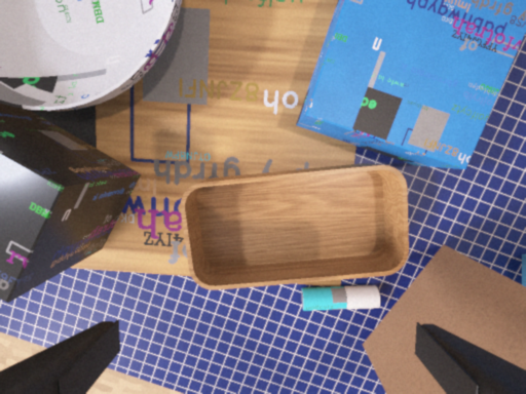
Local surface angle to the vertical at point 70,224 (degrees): 0°
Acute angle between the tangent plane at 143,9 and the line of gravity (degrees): 62°
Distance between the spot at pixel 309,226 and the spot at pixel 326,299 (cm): 4.8 cm
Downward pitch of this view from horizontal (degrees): 81°
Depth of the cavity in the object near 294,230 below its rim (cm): 2.8 cm
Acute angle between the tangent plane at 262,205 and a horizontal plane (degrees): 0°
